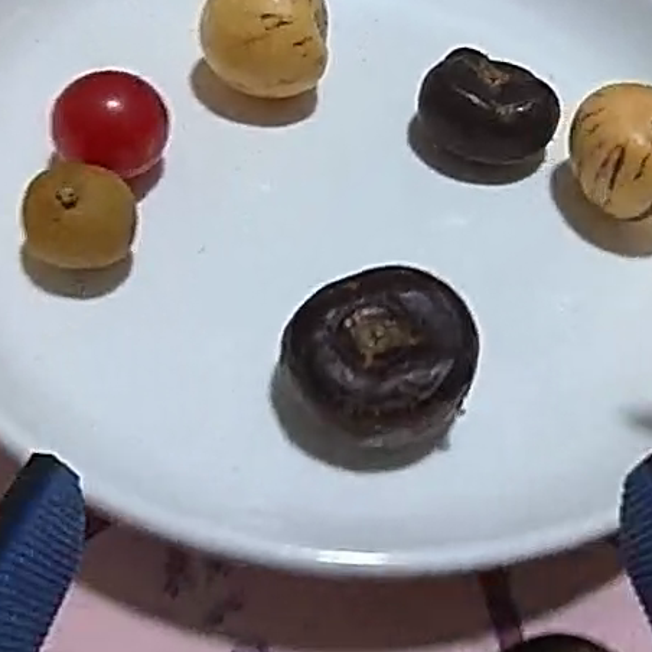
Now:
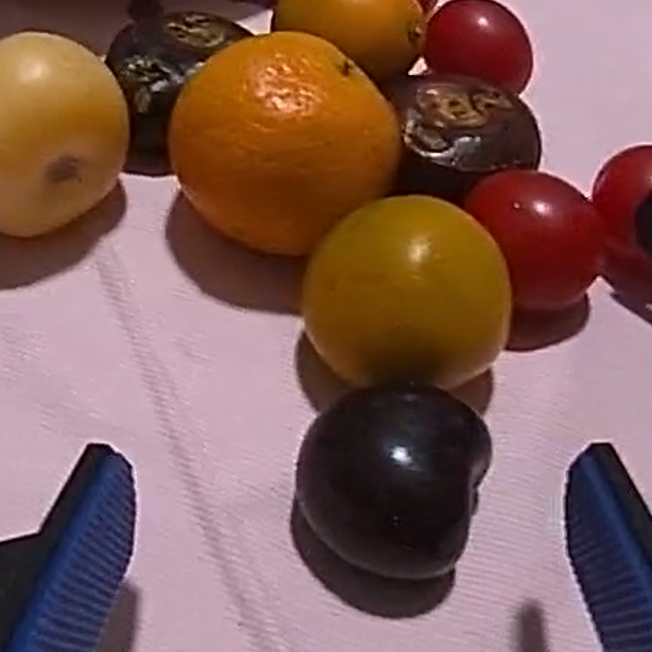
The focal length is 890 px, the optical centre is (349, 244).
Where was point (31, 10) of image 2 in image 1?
hidden
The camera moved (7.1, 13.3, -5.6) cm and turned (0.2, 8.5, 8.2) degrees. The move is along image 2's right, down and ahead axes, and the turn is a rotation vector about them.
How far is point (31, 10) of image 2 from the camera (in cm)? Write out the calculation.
Same point in image 1: hidden, so can't triangulate
Depth: about 24.2 cm
